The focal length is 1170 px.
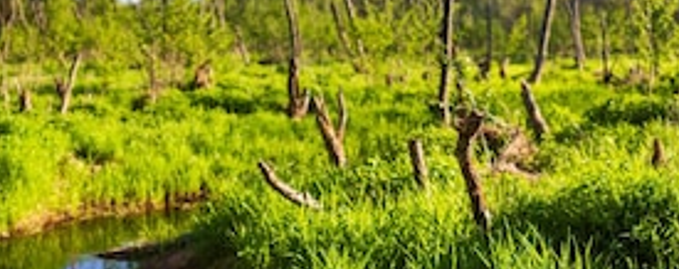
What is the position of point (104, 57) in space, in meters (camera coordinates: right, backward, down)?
(-5.85, -30.58, -1.91)

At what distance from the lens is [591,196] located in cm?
825

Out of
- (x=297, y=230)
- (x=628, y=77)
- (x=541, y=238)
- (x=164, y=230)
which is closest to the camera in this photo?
(x=541, y=238)

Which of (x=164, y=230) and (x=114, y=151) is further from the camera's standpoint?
(x=114, y=151)

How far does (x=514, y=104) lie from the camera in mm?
20839

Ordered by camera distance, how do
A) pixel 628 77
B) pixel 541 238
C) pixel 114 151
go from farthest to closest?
pixel 628 77 > pixel 114 151 > pixel 541 238

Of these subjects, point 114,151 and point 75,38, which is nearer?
point 114,151

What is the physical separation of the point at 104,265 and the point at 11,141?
3088mm

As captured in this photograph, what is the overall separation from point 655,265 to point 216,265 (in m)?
4.62

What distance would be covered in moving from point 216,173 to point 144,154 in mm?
1064

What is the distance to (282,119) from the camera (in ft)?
66.3

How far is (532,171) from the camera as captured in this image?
12.4 meters

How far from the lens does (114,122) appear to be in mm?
19382

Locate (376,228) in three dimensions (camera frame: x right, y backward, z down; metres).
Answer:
(0.28, -8.93, 0.72)

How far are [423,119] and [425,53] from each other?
25.1 feet

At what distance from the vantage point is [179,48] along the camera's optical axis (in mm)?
26126

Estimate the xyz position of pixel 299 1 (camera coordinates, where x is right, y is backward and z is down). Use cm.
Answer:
(-158, -4938, -553)

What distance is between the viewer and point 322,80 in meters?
27.0

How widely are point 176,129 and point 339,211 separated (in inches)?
377

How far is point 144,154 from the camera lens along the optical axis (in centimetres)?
1757

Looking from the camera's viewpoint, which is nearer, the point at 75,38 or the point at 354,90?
the point at 354,90

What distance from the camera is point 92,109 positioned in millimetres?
22699

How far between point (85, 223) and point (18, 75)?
13114 millimetres
